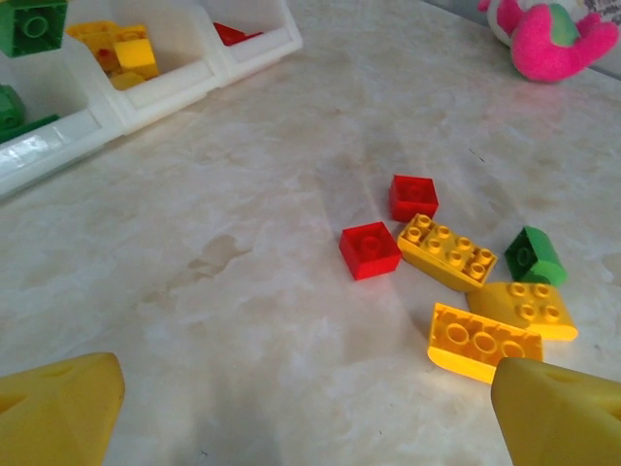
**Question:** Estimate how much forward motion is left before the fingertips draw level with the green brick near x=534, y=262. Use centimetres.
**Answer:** 15

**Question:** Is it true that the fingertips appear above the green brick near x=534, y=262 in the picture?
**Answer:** no

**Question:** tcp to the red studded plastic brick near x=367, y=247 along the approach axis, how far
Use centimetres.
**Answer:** 16

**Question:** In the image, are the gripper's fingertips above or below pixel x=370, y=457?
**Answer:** above

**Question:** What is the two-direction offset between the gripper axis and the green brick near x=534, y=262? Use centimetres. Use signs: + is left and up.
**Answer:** -15, -6

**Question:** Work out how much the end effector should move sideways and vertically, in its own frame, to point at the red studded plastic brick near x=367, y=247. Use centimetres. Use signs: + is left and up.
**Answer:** -4, -5

